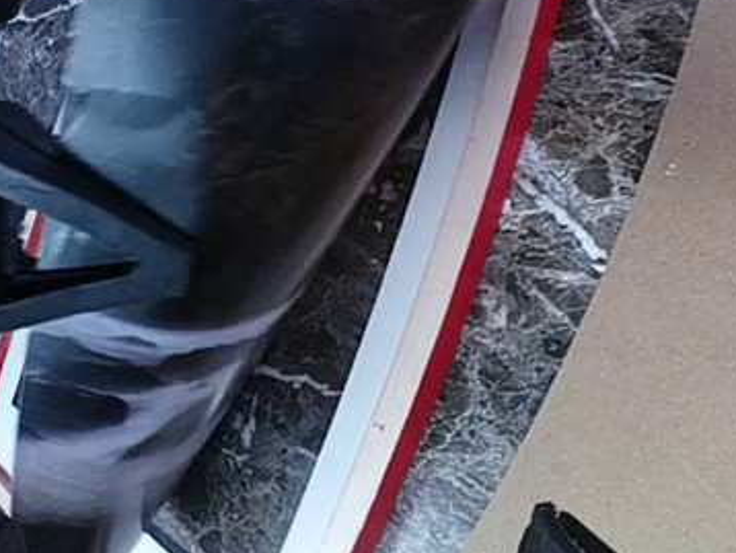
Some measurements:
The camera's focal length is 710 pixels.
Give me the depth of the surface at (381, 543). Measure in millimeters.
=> 296 mm
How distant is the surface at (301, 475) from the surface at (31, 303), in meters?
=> 0.175 m
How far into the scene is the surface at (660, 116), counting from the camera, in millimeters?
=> 258 mm
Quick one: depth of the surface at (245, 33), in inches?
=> 7.0 in
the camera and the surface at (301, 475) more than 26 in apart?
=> no
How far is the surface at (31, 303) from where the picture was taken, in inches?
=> 7.3 in
